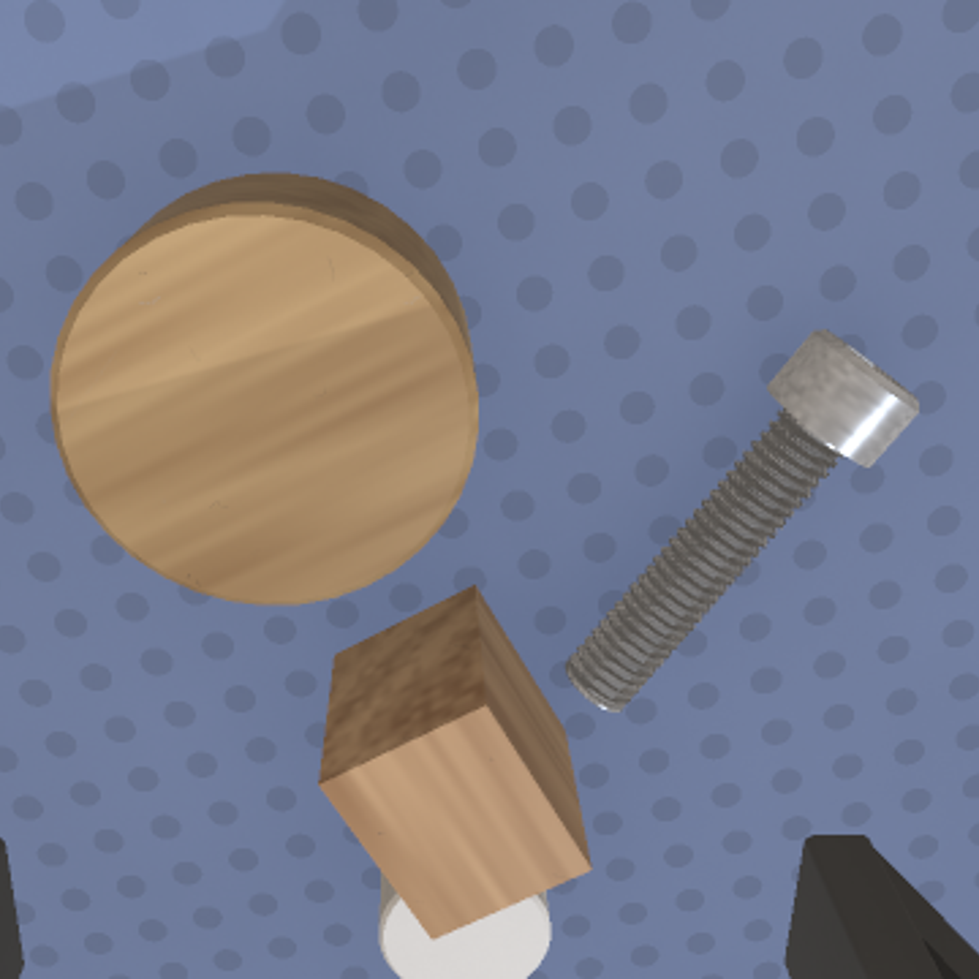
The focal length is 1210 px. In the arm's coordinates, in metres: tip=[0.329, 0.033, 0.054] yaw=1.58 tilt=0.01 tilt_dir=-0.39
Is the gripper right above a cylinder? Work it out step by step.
Cylinder: at (267, 392)
Going straight down, the gripper lands at: (411, 527)
Error right in the picture: about -0.019 m
Error up in the picture: about 0.031 m
Picture right, in the arm's axes = (cos(yaw), sin(yaw)) = (cos(1.58), sin(1.58)) = (-0.009, 1.000)
Picture up, in the arm's axes = (-sin(yaw), cos(yaw)) = (-1.000, -0.009)
Move = error right * picture right + error up * picture up = -0.019 * (-0.009, 1.000) + 0.031 * (-1.000, -0.009) = (-0.031, -0.019) m
Goal = tip + move = (0.329, 0.033) + (-0.031, -0.019) = (0.298, 0.014) m
Distance to move = sqrt((-0.031)^2 + (-0.019)^2) = 0.036 m
Lined up (within 0.02 m)? 0.036 >= 0.02, so no
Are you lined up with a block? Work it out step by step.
Block: at (452, 765)
Going straight down, the gripper lands at: (411, 527)
Error right in the picture: about 0.006 m
Error up in the picture: about -0.020 m
Picture right, in the arm's axes = (cos(yaw), sin(yaw)) = (cos(1.58), sin(1.58)) = (-0.009, 1.000)
Picture up, in the arm's axes = (-sin(yaw), cos(yaw)) = (-1.000, -0.009)
Move = error right * picture right + error up * picture up = 0.006 * (-0.009, 1.000) + (-0.020) * (-1.000, -0.009) = (0.020, 0.006) m
Goal = tip + move = (0.329, 0.033) + (0.020, 0.006) = (0.349, 0.039) m
Distance to move = sqrt(0.020^2 + 0.006^2) = 0.021 m
Lined up (within 0.02 m)? 0.021 >= 0.02, so no
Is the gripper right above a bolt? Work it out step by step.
Bolt: at (746, 512)
Going straight down, the gripper lands at: (411, 527)
Error right in the picture: about 0.048 m
Error up in the picture: about 0.010 m
Picture right, in the arm's axes = (cos(yaw), sin(yaw)) = (cos(1.58), sin(1.58)) = (-0.009, 1.000)
Picture up, in the arm's axes = (-sin(yaw), cos(yaw)) = (-1.000, -0.009)
Move = error right * picture right + error up * picture up = 0.048 * (-0.009, 1.000) + 0.010 * (-1.000, -0.009) = (-0.010, 0.048) m
Goal = tip + move = (0.329, 0.033) + (-0.010, 0.048) = (0.319, 0.081) m
Distance to move = sqrt((-0.010)^2 + 0.048^2) = 0.049 m
Lined up (within 0.02 m)? 0.049 >= 0.02, so no
